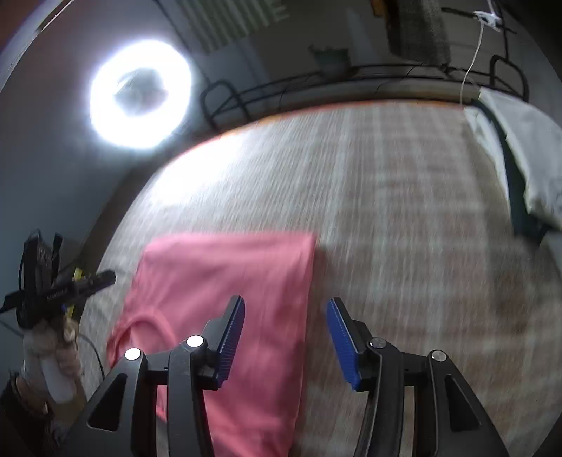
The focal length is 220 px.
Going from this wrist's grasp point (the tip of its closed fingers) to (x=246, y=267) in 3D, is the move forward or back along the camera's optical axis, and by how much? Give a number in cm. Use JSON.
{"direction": "forward", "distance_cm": 4.7}

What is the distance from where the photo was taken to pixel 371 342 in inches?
2.86

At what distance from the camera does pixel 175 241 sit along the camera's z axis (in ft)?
0.772

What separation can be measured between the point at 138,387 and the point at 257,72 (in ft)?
4.799

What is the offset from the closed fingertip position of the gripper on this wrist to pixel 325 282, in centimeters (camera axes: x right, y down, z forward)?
(3.1, -0.8, 2.7)

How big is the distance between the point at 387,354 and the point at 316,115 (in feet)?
1.172

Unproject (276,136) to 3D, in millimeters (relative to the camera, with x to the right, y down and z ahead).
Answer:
(-8, -173, 319)

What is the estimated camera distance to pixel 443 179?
15.9 cm

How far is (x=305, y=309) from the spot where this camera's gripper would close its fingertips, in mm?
21

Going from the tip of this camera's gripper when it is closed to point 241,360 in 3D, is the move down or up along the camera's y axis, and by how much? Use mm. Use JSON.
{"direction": "down", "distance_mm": 47}

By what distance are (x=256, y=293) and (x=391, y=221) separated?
123 millimetres

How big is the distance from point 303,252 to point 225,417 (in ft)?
0.456

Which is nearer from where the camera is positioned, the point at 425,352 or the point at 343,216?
the point at 425,352

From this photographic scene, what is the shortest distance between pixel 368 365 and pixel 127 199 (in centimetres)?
188.7

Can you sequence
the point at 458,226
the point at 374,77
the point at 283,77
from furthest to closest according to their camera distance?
1. the point at 283,77
2. the point at 374,77
3. the point at 458,226

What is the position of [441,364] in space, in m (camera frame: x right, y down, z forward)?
(0.060, 0.045, 0.055)

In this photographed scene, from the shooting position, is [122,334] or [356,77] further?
[356,77]

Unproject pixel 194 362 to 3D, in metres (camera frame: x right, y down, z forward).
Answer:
(-0.032, 0.043, 0.066)

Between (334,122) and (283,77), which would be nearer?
(334,122)

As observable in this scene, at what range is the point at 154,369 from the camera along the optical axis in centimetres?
6.0

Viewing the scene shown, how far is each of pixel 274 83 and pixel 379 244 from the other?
3.516 ft

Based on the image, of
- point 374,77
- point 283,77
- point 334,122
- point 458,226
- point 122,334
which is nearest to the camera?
point 458,226

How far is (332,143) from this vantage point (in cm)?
25.1

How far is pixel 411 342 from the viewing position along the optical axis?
0.108 m

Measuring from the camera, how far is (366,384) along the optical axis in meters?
0.061

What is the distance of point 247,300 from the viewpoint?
0.527ft

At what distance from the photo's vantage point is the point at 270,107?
1149 mm
